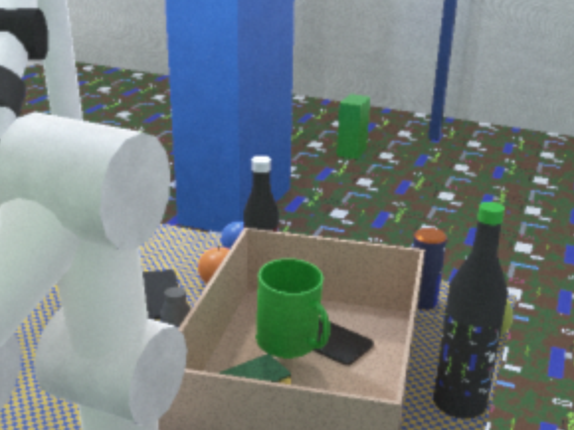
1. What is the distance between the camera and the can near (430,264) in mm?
1211
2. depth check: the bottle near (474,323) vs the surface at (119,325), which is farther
bottle near (474,323)
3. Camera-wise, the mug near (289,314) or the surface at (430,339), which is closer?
mug near (289,314)
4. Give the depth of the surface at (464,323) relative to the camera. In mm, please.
941
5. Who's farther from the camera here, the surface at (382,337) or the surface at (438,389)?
surface at (382,337)
